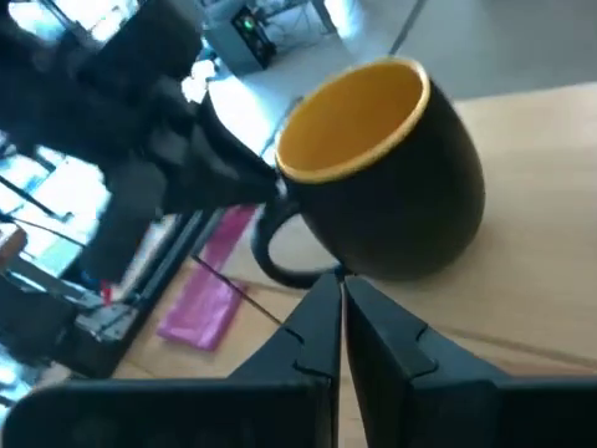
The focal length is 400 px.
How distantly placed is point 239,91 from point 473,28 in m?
2.04

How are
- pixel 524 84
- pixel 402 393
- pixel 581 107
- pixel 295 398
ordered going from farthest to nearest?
pixel 524 84 → pixel 581 107 → pixel 402 393 → pixel 295 398

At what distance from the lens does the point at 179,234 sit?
724 millimetres

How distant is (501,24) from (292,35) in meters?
2.00

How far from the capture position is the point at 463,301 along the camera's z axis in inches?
8.86

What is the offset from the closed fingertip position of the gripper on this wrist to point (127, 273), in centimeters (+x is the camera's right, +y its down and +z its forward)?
(-9.1, 0.4, 7.6)

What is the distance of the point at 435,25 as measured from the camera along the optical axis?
2455mm

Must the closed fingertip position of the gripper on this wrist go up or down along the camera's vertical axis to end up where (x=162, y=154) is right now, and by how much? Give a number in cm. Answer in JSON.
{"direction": "up", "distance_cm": 5.2}

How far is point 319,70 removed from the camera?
2.98 metres

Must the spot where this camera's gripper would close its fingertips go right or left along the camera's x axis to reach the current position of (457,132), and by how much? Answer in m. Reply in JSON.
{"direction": "right", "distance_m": 0.061}

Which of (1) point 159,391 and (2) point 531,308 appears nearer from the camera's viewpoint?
(1) point 159,391

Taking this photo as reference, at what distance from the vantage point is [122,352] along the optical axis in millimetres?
615

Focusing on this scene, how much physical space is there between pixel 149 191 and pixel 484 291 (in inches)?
7.13

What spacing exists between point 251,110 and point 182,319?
2.80m

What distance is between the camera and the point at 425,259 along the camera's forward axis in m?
0.21

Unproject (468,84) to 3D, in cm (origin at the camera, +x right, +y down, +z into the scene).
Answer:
(82.8, -68.1, 192.8)

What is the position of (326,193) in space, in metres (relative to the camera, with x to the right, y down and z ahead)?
(0.013, -0.014, 0.191)

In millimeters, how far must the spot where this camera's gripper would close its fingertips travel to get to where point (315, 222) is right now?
107

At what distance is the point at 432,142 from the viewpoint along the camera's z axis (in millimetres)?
177

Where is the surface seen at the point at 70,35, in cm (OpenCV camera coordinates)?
(-11.2, -9.3, 20.1)

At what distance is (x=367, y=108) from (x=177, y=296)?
479mm

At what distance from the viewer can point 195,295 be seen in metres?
0.60

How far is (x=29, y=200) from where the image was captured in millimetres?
3483

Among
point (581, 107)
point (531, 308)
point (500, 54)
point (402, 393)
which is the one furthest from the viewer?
point (500, 54)

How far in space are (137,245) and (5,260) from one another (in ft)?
4.91

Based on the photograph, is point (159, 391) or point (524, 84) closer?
point (159, 391)

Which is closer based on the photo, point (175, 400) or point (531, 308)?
point (175, 400)
